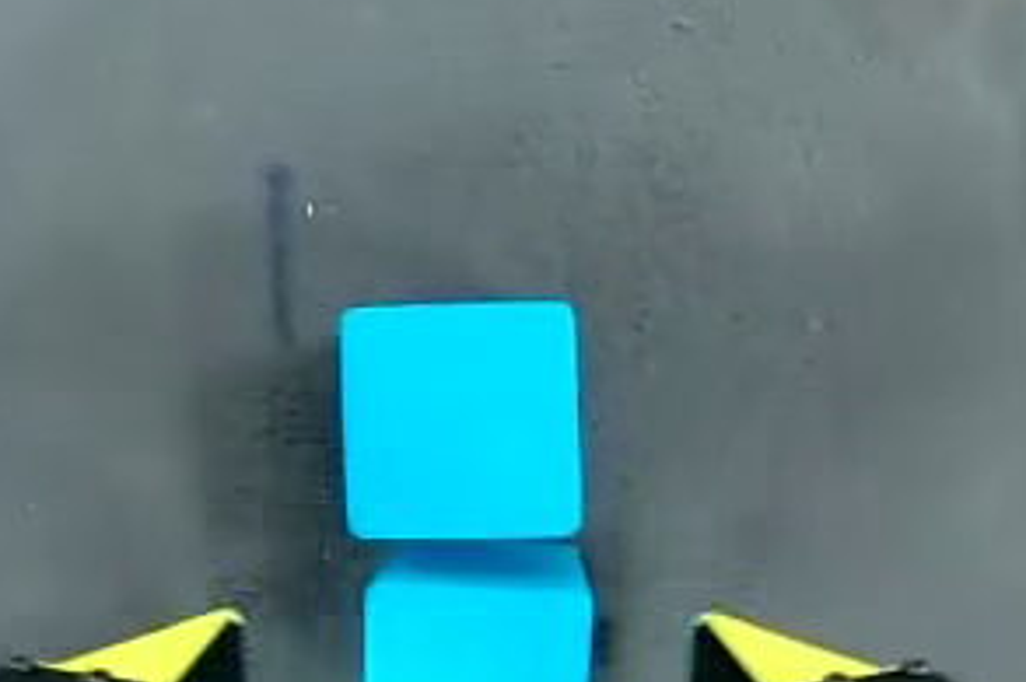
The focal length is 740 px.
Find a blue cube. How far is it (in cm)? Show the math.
Location: (467, 449)
Edges: (345, 425), (580, 419)
Size in pixels = sqrt((580 - 345)^2 + (425 - 419)^2) = 235 px
Real size ≈ 3.0 cm
Distance from the camera = focal length * real size / size in pixels = 740 * 3.0 / 235 = 9.4 cm
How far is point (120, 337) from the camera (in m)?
0.13
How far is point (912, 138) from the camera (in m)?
0.12
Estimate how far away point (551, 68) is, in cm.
12.2
